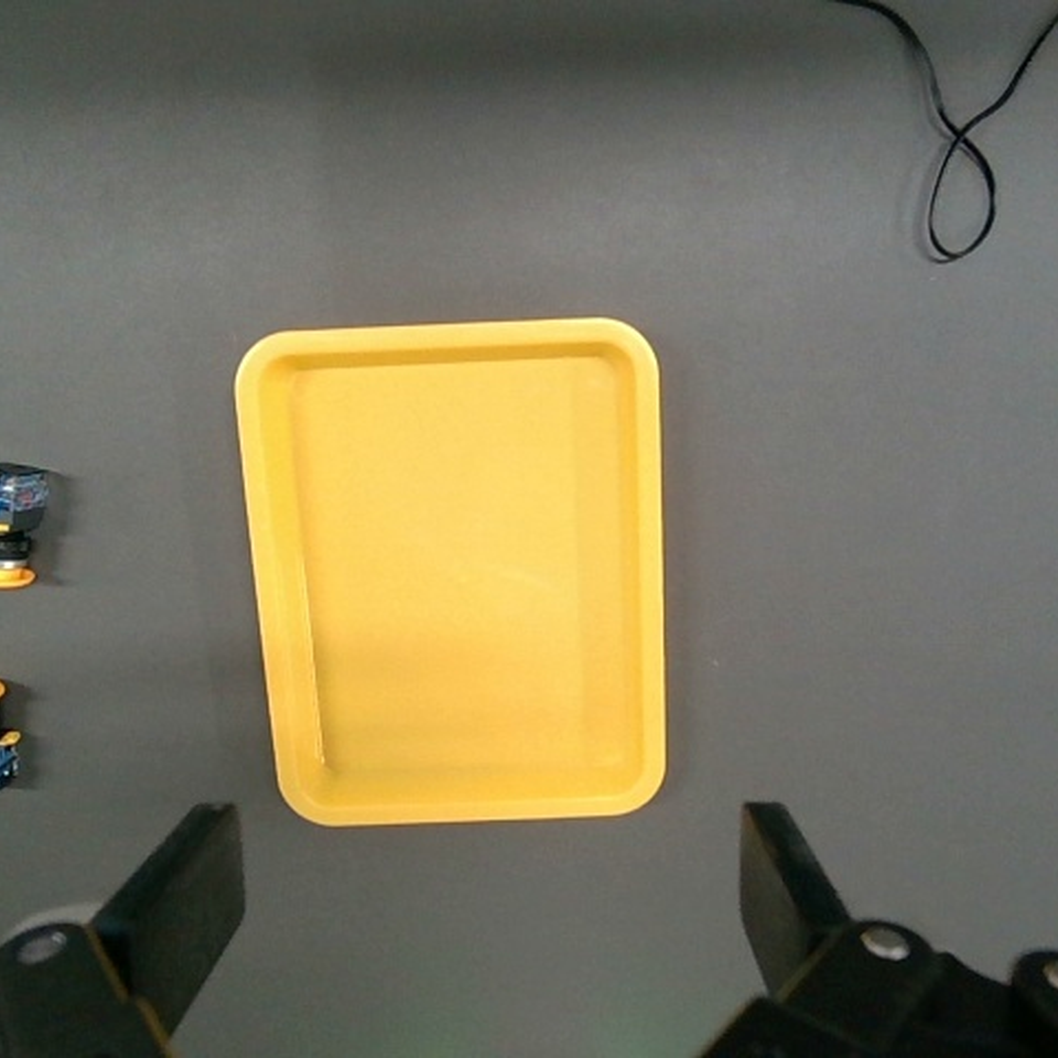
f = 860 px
Question: Hey, how wide's the yellow tray at column 452, row 479? A rough figure will do.
Answer: 27 cm

Question: The yellow tray at column 452, row 479 — depth? A rough figure will do.
Answer: 57 cm

